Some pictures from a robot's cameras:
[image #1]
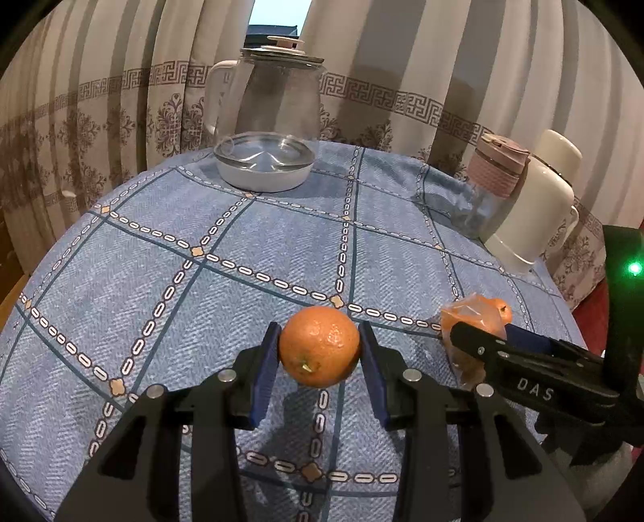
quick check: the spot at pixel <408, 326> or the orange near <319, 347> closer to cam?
the orange near <319, 347>
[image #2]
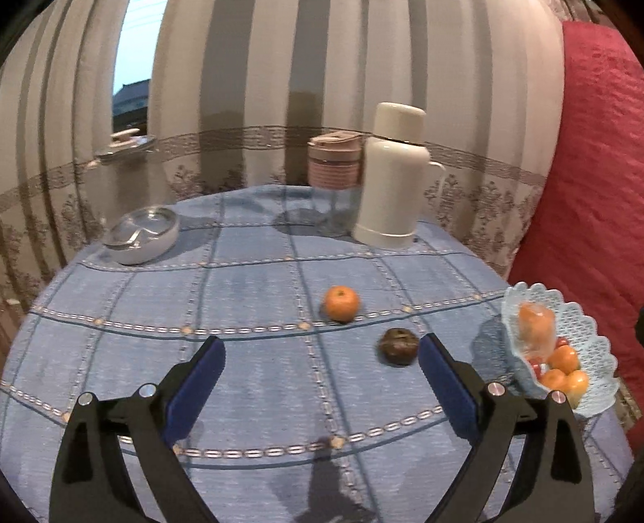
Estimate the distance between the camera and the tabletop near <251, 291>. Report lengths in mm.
approx. 298mm
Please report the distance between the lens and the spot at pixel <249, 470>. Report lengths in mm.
approx. 130mm
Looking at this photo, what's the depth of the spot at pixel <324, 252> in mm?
approx. 394mm
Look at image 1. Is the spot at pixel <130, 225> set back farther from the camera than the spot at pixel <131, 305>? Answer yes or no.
yes
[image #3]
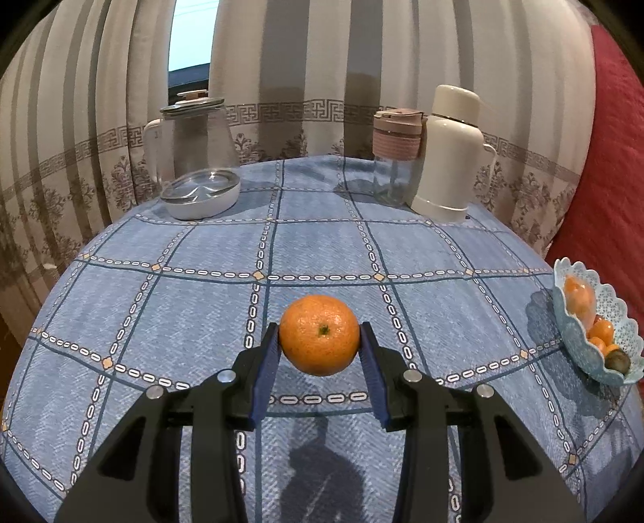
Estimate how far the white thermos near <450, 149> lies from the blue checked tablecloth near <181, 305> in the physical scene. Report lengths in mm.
approx. 434mm
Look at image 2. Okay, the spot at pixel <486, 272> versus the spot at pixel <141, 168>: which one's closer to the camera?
the spot at pixel <141, 168>
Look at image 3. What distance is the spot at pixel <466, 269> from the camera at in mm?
approx. 278mm
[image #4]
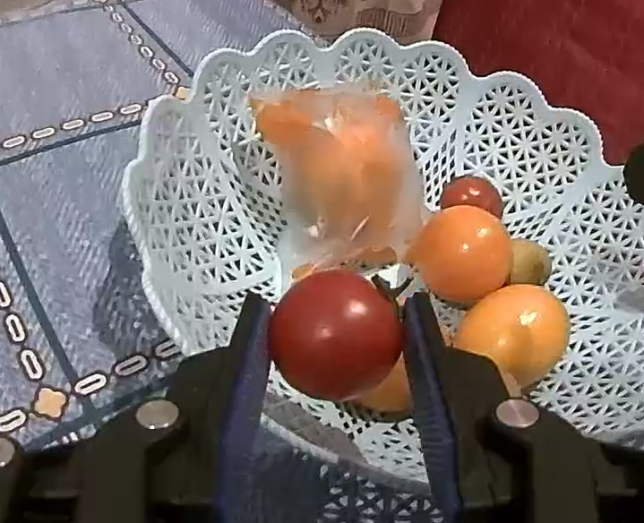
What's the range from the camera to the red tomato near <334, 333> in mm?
approx. 114mm
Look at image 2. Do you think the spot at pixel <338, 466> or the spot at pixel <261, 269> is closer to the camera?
the spot at pixel <338, 466>
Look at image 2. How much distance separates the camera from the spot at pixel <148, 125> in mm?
approx. 368mm
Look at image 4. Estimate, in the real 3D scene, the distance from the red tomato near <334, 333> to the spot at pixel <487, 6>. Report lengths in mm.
approx. 1034mm
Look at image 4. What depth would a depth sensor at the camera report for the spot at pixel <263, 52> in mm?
approx. 228mm
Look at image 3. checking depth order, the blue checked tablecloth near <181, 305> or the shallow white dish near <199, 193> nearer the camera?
the blue checked tablecloth
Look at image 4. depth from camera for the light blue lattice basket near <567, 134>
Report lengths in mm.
approx. 246mm
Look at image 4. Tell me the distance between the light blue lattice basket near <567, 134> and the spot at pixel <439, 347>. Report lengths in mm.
approx. 189mm
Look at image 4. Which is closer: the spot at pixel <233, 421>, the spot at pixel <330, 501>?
the spot at pixel <233, 421>
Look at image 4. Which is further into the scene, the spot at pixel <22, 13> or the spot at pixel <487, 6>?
the spot at pixel <487, 6>
